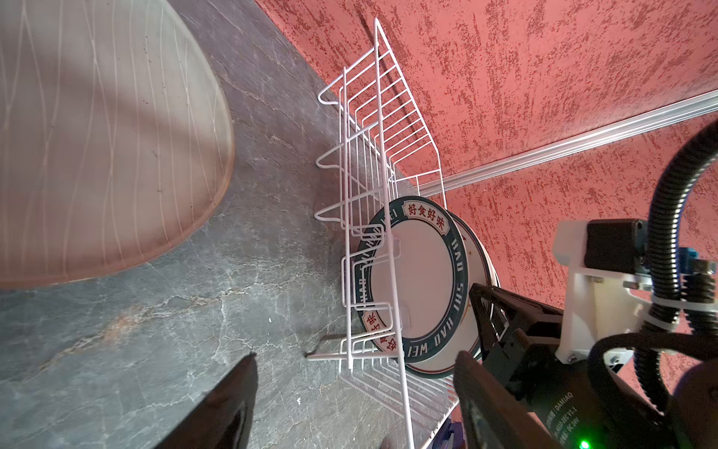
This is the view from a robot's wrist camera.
Is distance camera to the spot at pixel (610, 29) smaller than 10 in? (Y/N) N
Find the depth of the spot at pixel (430, 28). [inches] Digits only. 15.0
Kindly provide the distance between the spot at pixel (125, 52) and the spot at pixel (90, 246). [inches] Digits only. 4.9
Compute the depth of the spot at pixel (522, 37) in camera coordinates. [inches] Digits only. 16.0
As seen in the photo, which lies farther from the camera: the spot at pixel (125, 52) or the spot at pixel (281, 380)? spot at pixel (281, 380)
